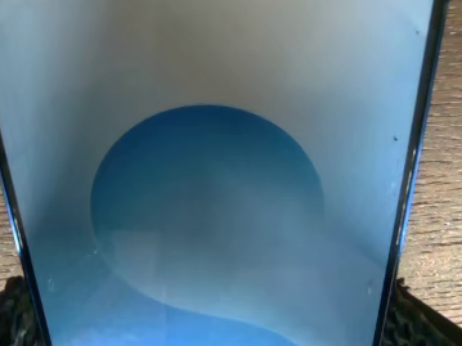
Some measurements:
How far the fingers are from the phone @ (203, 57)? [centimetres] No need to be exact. The fingertips are 6 cm from the phone.
